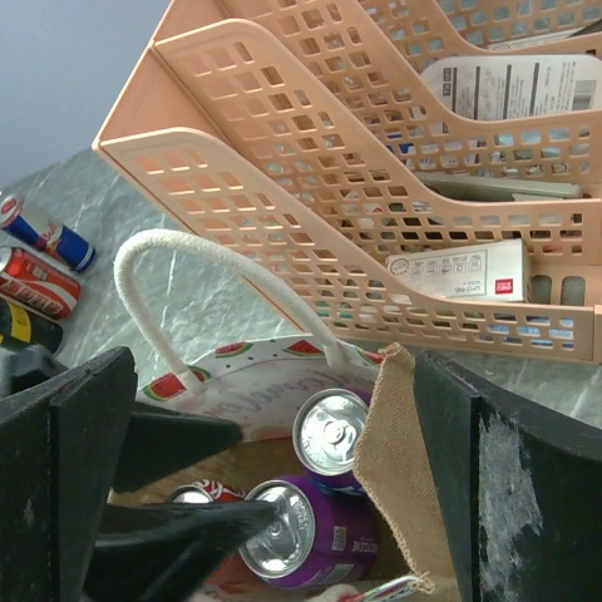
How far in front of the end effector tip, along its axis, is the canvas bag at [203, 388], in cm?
9.3

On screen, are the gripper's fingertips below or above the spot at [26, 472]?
above

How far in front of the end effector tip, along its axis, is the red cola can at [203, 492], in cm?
2.7

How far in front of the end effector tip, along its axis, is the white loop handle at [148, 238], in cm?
9.6

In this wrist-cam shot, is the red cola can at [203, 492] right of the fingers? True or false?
false

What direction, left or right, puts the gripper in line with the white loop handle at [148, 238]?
left

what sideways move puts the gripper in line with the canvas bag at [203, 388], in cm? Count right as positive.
-6.1

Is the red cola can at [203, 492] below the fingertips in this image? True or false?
true

